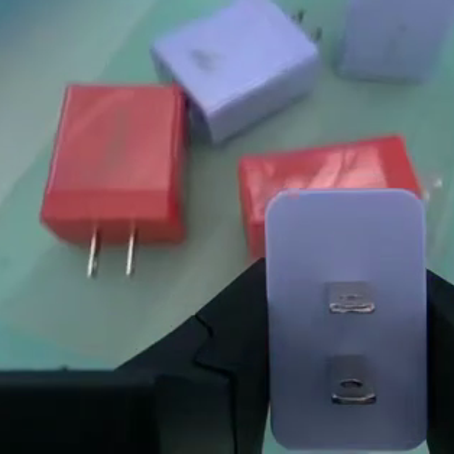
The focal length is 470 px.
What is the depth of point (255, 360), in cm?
7.4
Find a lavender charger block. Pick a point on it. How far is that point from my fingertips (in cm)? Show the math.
Where the fingertips would meet: at (335, 280), depth: about 11.0 cm
Lavender charger block: at (237, 57), depth: about 18.6 cm
Ahead = object depth - fingertip depth = 18.6 - 11.0 = 7.6 cm
Right of the fingertips: about -3.2 cm
Down from the fingertips: about -7.5 cm
Distance = sqrt(ahead^2 + right^2 + down^2) = sqrt(7.6^2 + (-3.2)^2 + (-7.5)^2) = 11.1 cm
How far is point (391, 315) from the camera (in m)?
0.079
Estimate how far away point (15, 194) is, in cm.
18.3
